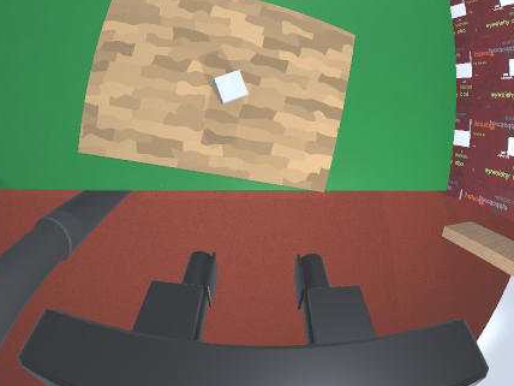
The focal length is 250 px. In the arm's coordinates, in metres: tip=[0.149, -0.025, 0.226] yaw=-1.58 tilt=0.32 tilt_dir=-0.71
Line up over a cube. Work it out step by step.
Cube: at (229, 87)
Spot straight below the gripper: (219, 167)
Offset right in the image ~ 0.012 m
Offset up in the image ~ 0.121 m
Image right, in the arm's axes = (cos(yaw), sin(yaw)) = (cos(-1.58), sin(-1.58)) = (-0.009, -1.000)
Image up, in the arm's axes = (-sin(yaw), cos(yaw)) = (1.000, -0.009)
Move = offset right * image right + offset up * image up = 0.012 * (-0.009, -1.000) + 0.121 * (1.000, -0.009) = (0.121, -0.013) m
Target = tip + move = (0.149, -0.025) + (0.121, -0.013) = (0.270, -0.038) m
Distance to move = sqrt(0.121**2 + (-0.013)**2) = 0.122 m
Already lined up (within 0.02 m)? 0.122 >= 0.02, so no
